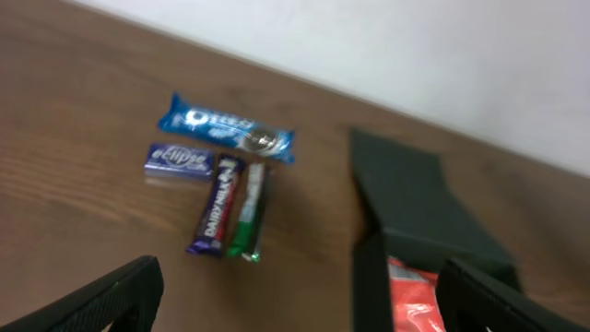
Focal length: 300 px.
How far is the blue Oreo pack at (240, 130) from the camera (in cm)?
40.5
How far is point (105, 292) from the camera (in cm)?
7.0
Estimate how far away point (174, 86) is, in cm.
47.2
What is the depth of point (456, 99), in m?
0.628
